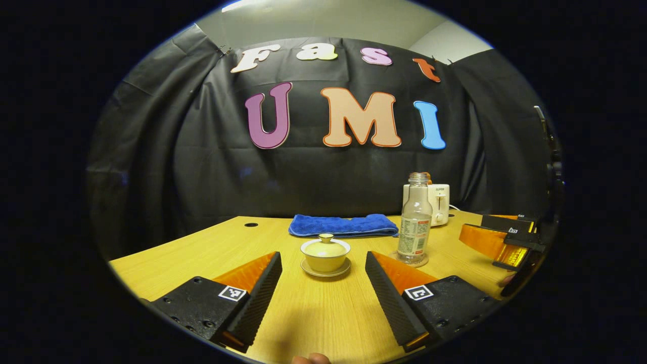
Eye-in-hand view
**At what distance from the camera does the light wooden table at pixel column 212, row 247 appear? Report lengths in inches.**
Approx. 12.0 inches

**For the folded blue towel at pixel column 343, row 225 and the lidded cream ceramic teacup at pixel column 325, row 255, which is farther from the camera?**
The folded blue towel

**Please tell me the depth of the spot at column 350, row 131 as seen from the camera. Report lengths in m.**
Approx. 0.624 meters

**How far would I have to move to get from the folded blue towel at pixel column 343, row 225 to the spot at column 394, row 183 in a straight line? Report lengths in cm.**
Approx. 35.2 centimeters

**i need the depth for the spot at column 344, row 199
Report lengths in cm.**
Approx. 64.2 centimeters

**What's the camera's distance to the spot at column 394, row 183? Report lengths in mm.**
Approx. 638 millimeters

